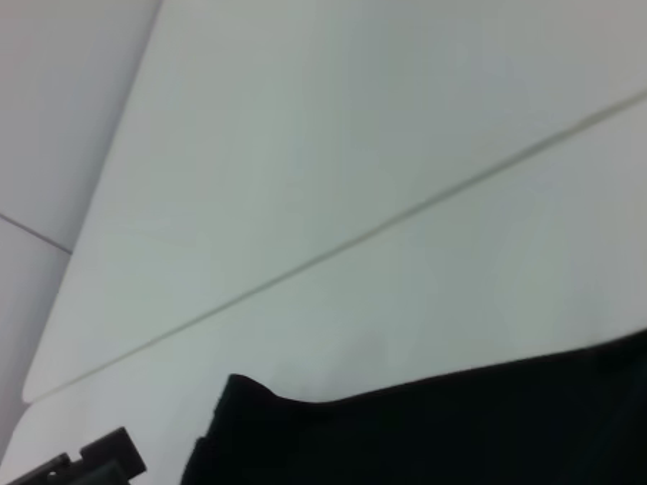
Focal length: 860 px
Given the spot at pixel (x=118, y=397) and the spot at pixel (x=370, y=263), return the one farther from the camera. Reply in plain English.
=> Of the spot at pixel (x=118, y=397) and the spot at pixel (x=370, y=263), the one farther from the camera is the spot at pixel (x=118, y=397).
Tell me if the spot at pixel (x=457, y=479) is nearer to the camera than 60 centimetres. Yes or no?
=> Yes.
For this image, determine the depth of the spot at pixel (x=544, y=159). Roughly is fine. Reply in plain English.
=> The picture puts the spot at pixel (x=544, y=159) at a depth of 37 centimetres.
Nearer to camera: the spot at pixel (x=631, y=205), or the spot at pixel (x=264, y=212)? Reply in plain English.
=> Of the spot at pixel (x=631, y=205) and the spot at pixel (x=264, y=212), the one in front from the camera's view is the spot at pixel (x=631, y=205).
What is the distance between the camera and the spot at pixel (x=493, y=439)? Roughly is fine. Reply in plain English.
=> The distance between the lens and the spot at pixel (x=493, y=439) is 31 centimetres.
